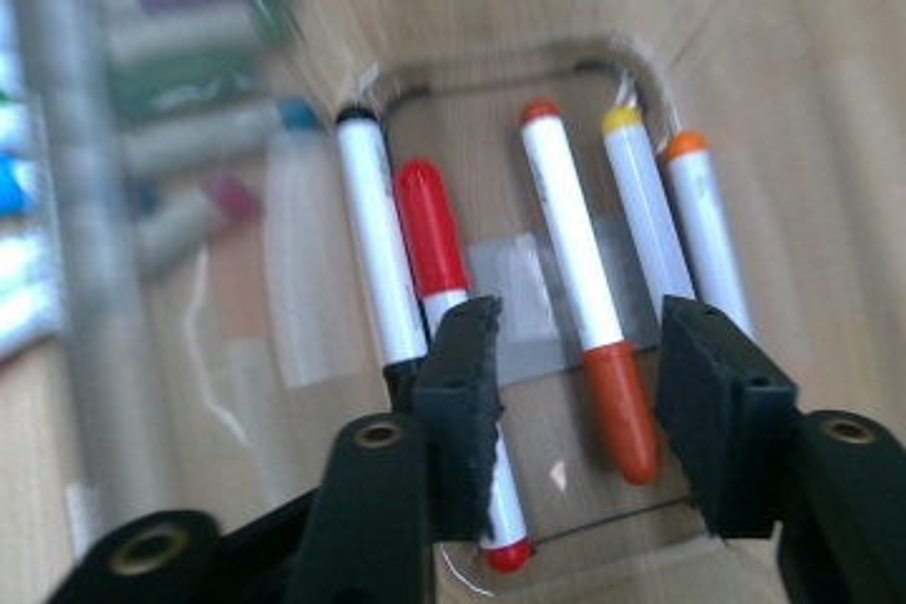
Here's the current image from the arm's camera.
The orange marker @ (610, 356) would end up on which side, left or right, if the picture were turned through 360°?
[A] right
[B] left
A
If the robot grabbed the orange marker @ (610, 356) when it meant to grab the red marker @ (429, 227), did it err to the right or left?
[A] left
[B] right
B
